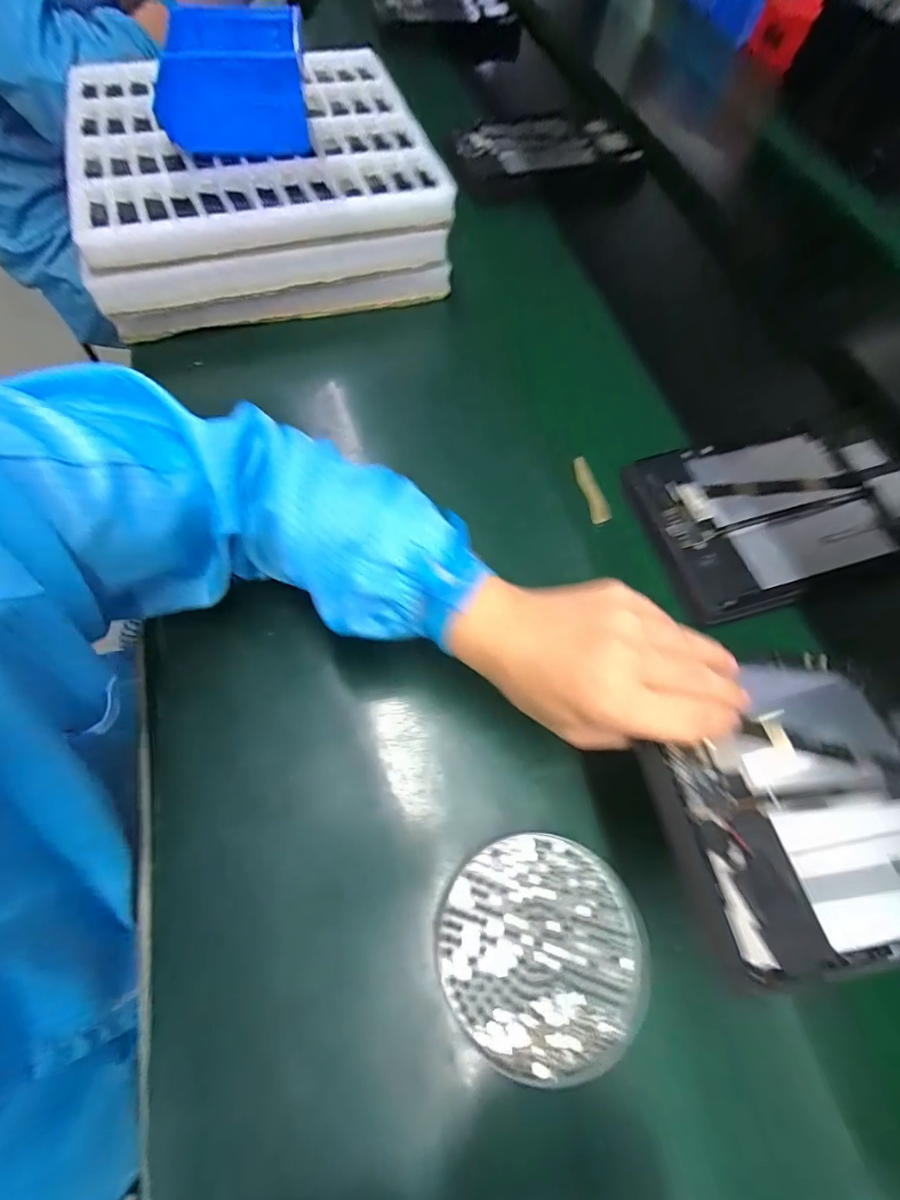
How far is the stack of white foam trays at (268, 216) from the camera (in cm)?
51.4
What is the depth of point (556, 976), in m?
0.276
